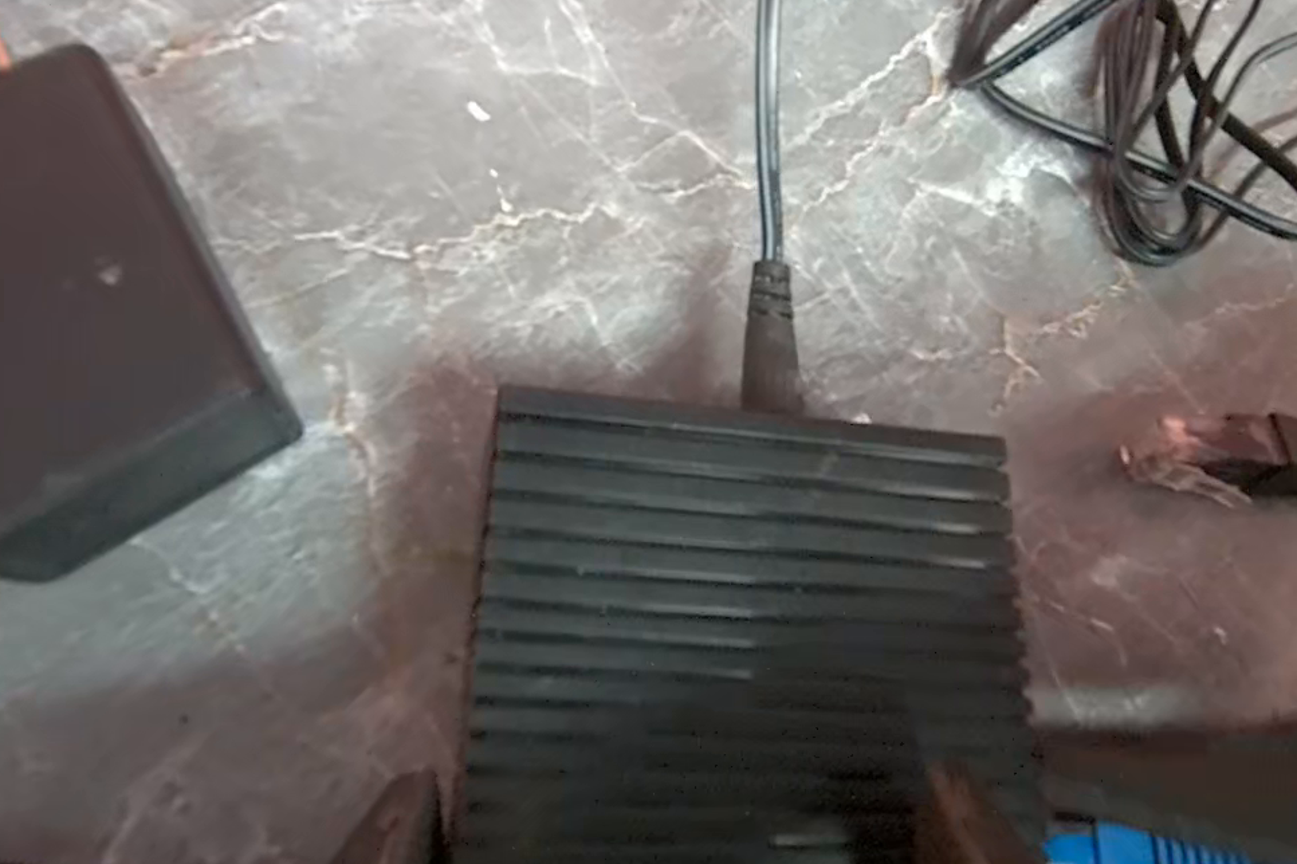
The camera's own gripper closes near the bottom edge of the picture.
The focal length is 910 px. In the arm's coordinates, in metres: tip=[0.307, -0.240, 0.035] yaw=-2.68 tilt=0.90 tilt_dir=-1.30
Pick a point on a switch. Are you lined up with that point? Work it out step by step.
Switch: pixel (742, 595)
Spot straight below the gripper: (673, 830)
Error right in the picture ≈ 0.008 m
Error up in the picture ≈ 0.022 m
Picture right, in the arm's axes = (cos(yaw), sin(yaw)) = (cos(-2.68), sin(-2.68)) = (-0.895, -0.445)
Picture up, in the arm's axes = (-sin(yaw), cos(yaw)) = (0.445, -0.895)
Move = error right × picture right + error up × picture up = 0.008 × (-0.895, -0.445) + 0.022 × (0.445, -0.895) = (0.003, -0.023) m
Target = tip + move = (0.307, -0.240) + (0.003, -0.023) = (0.310, -0.263) m
Distance to move = √(0.003² + (-0.023)²) = 0.023 m
Lined up (within 0.02 m)? 0.023 ≥ 0.02, so no
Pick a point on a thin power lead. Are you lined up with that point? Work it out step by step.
Thin power lead: pixel (773, 342)
Spot straight below the gripper: (673, 830)
Error right in the picture ≈ 0.019 m
Error up in the picture ≈ 0.058 m
Picture right, in the arm's axes = (cos(yaw), sin(yaw)) = (cos(-2.68), sin(-2.68)) = (-0.895, -0.445)
Picture up, in the arm's axes = (-sin(yaw), cos(yaw)) = (0.445, -0.895)
Move = error right × picture right + error up × picture up = 0.019 × (-0.895, -0.445) + 0.058 × (0.445, -0.895) = (0.009, -0.060) m
Target = tip + move = (0.307, -0.240) + (0.009, -0.060) = (0.316, -0.300) m
Distance to move = √(0.009² + (-0.060)²) = 0.061 m
Lined up (within 0.02 m)? 0.061 ≥ 0.02, so no
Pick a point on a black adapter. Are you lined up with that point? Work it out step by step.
Black adapter: pixel (31, 315)
Spot straight below the gripper: (673, 830)
Error right in the picture ≈ -0.072 m
Error up in the picture ≈ 0.049 m
Picture right, in the arm's axes = (cos(yaw), sin(yaw)) = (cos(-2.68), sin(-2.68)) = (-0.895, -0.445)
Picture up, in the arm's axes = (-sin(yaw), cos(yaw)) = (0.445, -0.895)
Move = error right × picture right + error up × picture up = -0.072 × (-0.895, -0.445) + 0.049 × (0.445, -0.895) = (0.086, -0.012) m
Target = tip + move = (0.307, -0.240) + (0.086, -0.012) = (0.393, -0.252) m
Distance to move = √(0.086² + (-0.012)²) = 0.087 m
Lined up (within 0.02 m)? 0.087 ≥ 0.02, so no
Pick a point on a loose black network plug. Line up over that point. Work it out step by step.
Loose black network plug: pixel (1256, 454)
Spot straight below the gripper: (673, 830)
Error right in the picture ≈ 0.101 m
Error up in the picture ≈ 0.047 m
Picture right, in the arm's axes = (cos(yaw), sin(yaw)) = (cos(-2.68), sin(-2.68)) = (-0.895, -0.445)
Picture up, in the arm's axes = (-sin(yaw), cos(yaw)) = (0.445, -0.895)
Move = error right × picture right + error up × picture up = 0.101 × (-0.895, -0.445) + 0.047 × (0.445, -0.895) = (-0.069, -0.087) m
Target = tip + move = (0.307, -0.240) + (-0.069, -0.087) = (0.238, -0.327) m
Distance to move = √((-0.069)² + (-0.087)²) = 0.111 m
Lined up before moving (within 0.02 m)? 0.111 ≥ 0.02, so no
